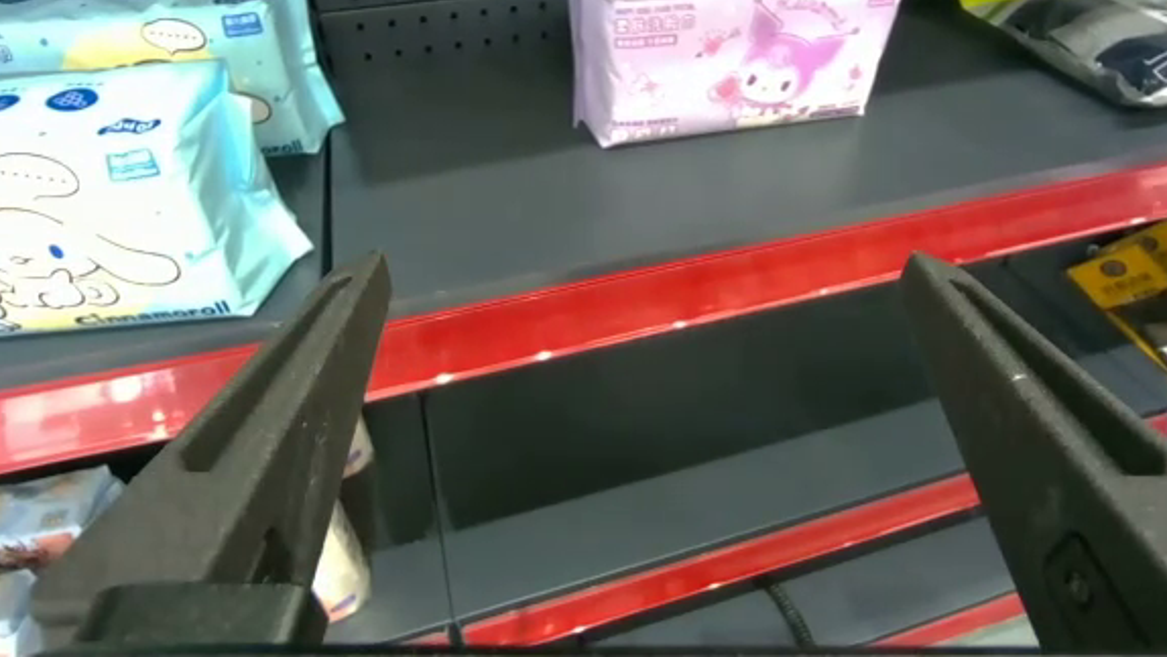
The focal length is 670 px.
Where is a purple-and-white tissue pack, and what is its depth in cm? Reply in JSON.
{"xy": [732, 33], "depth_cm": 42.1}
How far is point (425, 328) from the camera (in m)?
0.35
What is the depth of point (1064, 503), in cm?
8.5
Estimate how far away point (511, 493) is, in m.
0.73
